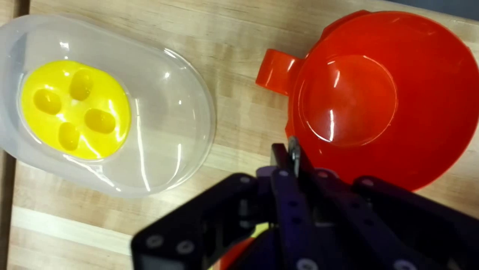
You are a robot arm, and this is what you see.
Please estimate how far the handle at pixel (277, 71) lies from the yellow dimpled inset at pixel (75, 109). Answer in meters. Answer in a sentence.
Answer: The Euclidean distance from the handle at pixel (277, 71) to the yellow dimpled inset at pixel (75, 109) measures 0.185 meters.
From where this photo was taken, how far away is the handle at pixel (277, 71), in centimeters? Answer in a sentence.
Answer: The handle at pixel (277, 71) is at a depth of 20.9 centimeters.
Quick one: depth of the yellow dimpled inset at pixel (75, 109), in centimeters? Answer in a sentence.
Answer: From the lens, the yellow dimpled inset at pixel (75, 109) is about 24.9 centimeters away.
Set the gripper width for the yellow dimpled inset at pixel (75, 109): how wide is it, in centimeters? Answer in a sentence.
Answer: A gripper closing on the yellow dimpled inset at pixel (75, 109) needs an opening of about 10.6 centimeters.
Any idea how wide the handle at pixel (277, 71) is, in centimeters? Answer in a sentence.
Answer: Edge to edge, the handle at pixel (277, 71) spans 2.8 centimeters.
